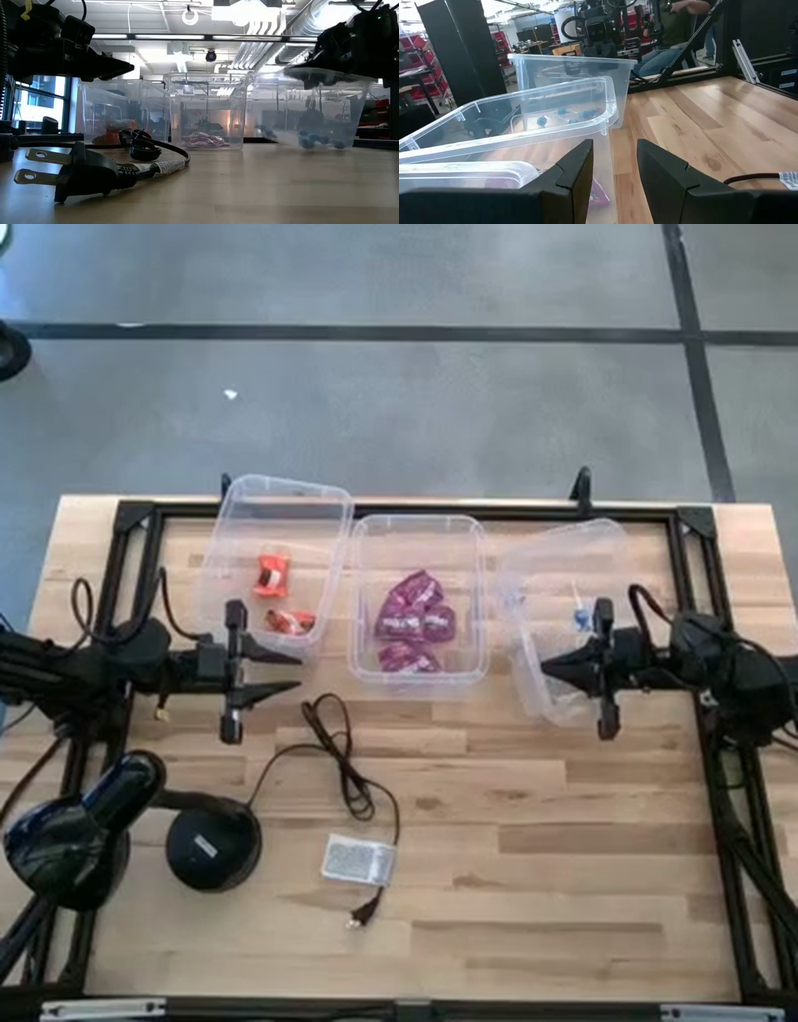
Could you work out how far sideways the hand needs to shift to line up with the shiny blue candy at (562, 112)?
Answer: 2.8 inches left
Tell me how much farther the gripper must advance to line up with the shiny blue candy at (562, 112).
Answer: roughly 8.4 inches
